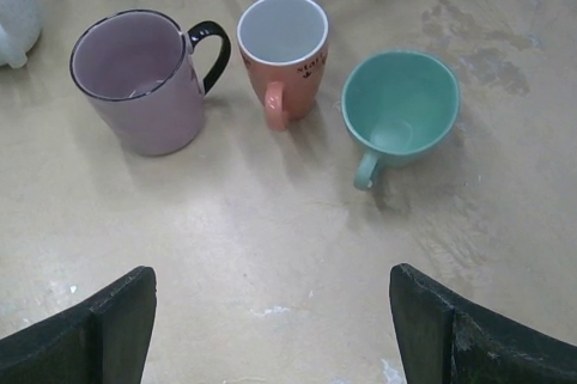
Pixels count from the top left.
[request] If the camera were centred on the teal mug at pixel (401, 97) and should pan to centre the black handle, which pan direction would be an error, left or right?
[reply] Right.
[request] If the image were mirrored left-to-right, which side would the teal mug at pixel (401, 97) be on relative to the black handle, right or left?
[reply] Left.
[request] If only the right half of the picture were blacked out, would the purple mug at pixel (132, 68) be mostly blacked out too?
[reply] No.
